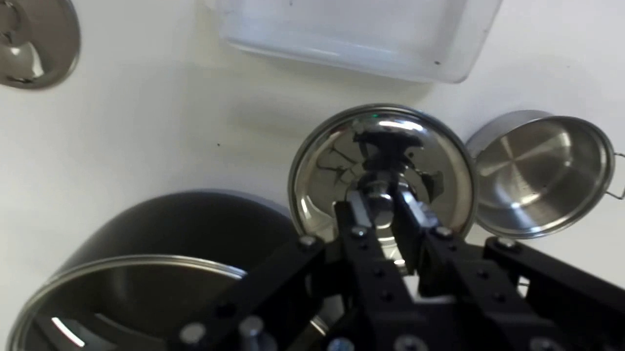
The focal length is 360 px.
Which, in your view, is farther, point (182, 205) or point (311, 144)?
point (182, 205)

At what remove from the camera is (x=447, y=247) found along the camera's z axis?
0.119 m

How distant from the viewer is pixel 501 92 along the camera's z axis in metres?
0.269

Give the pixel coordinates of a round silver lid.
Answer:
(327, 161)

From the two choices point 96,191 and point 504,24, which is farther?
point 96,191

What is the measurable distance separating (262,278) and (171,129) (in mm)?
225

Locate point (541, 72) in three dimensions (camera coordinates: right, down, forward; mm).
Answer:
(167, -76, 261)

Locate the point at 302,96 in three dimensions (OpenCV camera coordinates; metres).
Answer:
(-0.008, -0.062, 0.276)

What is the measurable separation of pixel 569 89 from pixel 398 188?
0.633ft

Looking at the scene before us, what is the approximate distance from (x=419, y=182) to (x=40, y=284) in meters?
0.404

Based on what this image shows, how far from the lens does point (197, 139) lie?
0.295 m

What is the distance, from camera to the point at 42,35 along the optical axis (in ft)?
0.856

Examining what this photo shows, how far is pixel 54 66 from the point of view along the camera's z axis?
0.270 metres

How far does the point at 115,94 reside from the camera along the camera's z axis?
28.0 cm

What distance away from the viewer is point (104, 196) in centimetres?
32.2

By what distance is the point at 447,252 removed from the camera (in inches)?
4.55

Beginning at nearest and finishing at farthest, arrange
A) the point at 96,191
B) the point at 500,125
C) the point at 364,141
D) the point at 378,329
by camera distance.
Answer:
1. the point at 378,329
2. the point at 364,141
3. the point at 500,125
4. the point at 96,191
